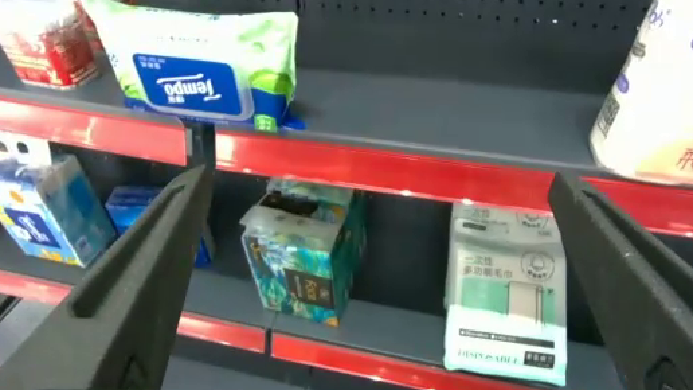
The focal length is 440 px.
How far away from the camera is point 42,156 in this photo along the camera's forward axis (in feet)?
2.140

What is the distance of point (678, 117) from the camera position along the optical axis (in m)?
0.318

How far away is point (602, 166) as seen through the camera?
371mm

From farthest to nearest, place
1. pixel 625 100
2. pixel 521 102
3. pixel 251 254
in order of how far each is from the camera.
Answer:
1. pixel 251 254
2. pixel 521 102
3. pixel 625 100

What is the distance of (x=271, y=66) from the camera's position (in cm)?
36.7

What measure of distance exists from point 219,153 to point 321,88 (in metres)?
0.129

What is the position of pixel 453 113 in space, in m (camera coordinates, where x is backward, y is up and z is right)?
(-0.433, 0.079, 0.104)

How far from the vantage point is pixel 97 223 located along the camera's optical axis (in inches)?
28.70

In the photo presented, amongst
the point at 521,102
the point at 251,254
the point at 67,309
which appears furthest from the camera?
the point at 251,254

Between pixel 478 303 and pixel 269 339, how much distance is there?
31.1cm

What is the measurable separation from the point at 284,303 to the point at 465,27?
456mm

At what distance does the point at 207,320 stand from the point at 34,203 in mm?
305

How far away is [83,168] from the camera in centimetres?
74.5

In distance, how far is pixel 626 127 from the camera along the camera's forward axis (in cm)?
34.4

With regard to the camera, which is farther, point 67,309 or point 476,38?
point 476,38

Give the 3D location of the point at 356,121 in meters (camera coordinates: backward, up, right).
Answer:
(-0.420, 0.068, 0.009)

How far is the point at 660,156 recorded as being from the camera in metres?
0.341

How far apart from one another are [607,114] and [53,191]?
27.95 inches

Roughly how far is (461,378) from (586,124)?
1.281 ft

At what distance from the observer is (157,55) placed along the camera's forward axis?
1.194ft

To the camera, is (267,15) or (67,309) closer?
(67,309)

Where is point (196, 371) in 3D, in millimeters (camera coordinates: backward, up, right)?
(-942, -381, -323)

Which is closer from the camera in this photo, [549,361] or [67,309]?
[67,309]
